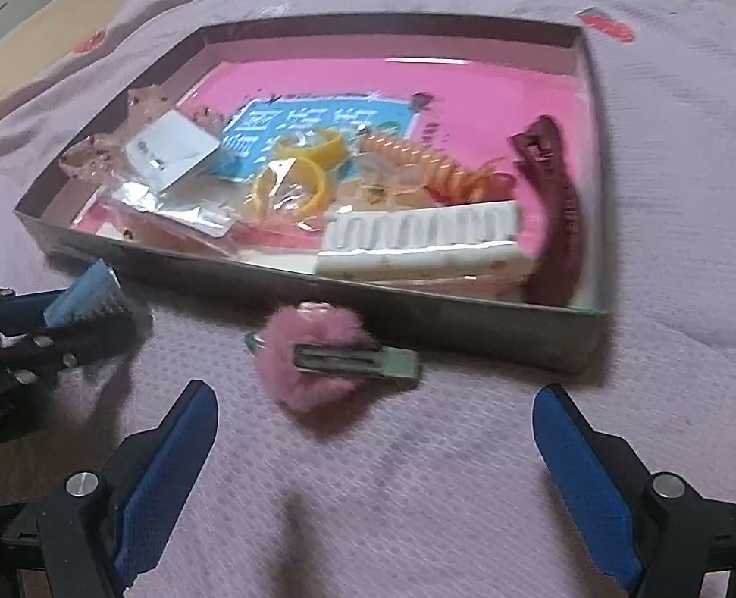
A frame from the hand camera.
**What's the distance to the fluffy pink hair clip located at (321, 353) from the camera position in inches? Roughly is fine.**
Around 6 in.

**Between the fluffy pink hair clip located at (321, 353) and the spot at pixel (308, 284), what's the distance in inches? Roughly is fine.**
My estimate is 1 in.

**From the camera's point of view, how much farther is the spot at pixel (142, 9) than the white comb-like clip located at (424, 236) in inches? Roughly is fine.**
The spot at pixel (142, 9) is farther by 12 in.

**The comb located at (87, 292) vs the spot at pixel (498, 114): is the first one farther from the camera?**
No.

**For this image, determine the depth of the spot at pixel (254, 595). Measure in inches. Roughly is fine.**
Estimated at 5 in.

